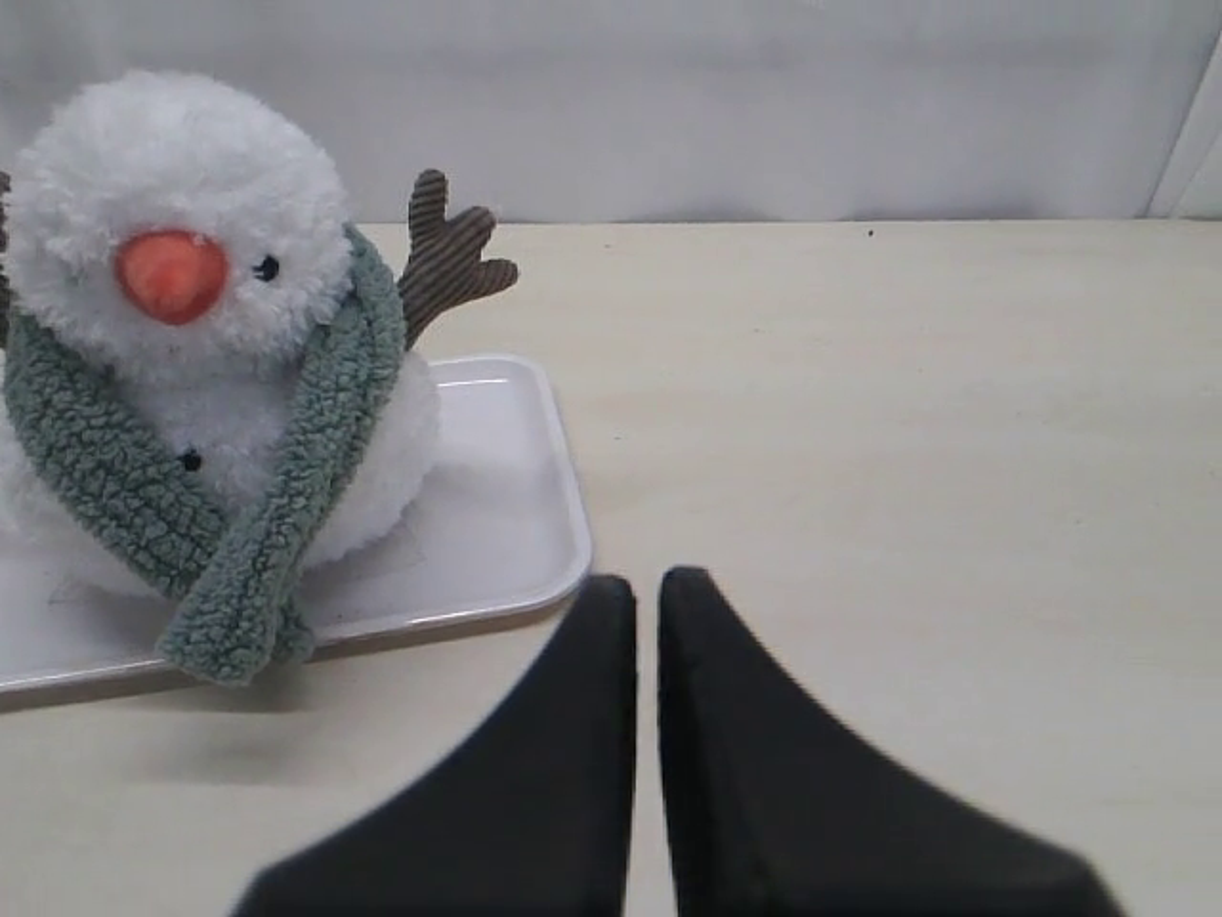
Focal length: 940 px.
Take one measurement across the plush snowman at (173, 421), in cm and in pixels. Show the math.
Actual span ≈ 17.5 cm
Edges: (99, 587), (304, 133)
Span in the image = √((304 - 99)² + (587 - 133)²) = 498 px
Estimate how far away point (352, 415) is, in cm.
31.3
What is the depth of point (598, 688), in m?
0.09
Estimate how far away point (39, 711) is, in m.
0.34
